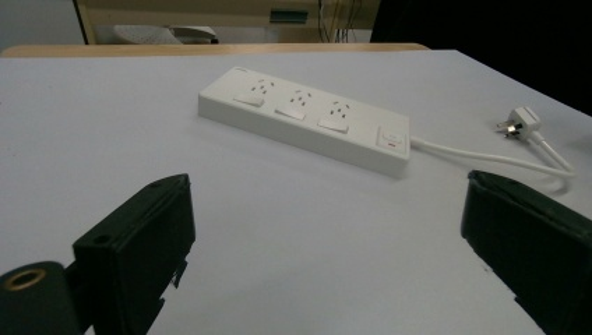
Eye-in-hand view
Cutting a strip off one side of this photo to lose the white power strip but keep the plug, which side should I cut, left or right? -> Left
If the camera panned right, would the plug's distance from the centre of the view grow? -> No
